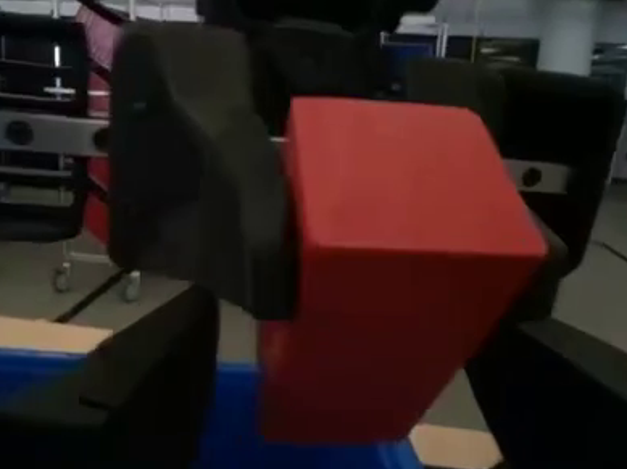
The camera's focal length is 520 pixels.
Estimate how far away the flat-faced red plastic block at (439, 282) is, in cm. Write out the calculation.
True size ≈ 3.0 cm
Edge pixels: (300, 265), (519, 293)
Size in the image = √((519 − 300)² + (293 − 265)²) = 221 px
Depth = focal length × true size ÷ size in the image = 520 × 3.0 ÷ 221 = 7.1 cm
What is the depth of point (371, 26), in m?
0.168
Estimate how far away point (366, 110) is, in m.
0.082
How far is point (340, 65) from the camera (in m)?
0.160
